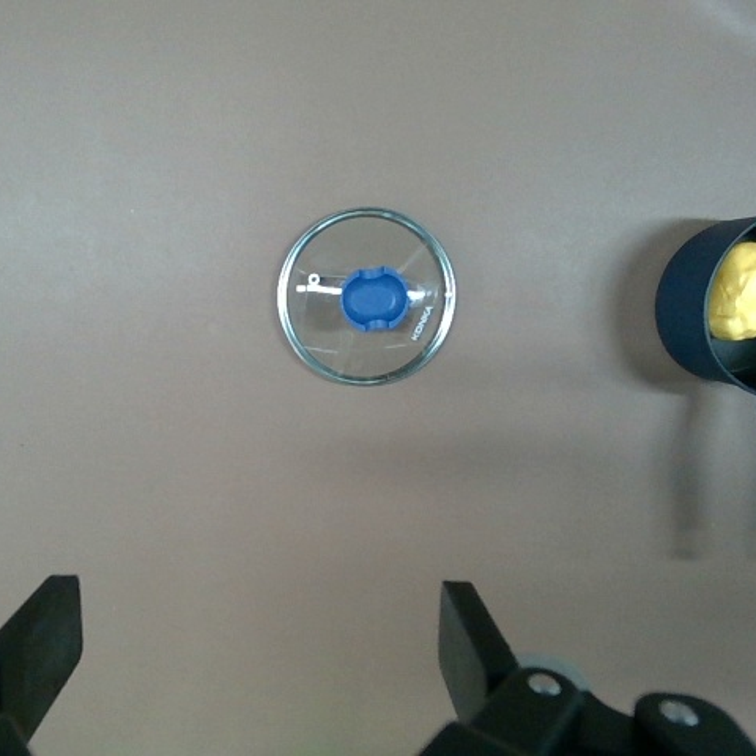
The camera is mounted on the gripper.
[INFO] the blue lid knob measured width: 0.061 metres.
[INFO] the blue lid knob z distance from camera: 0.552 metres.
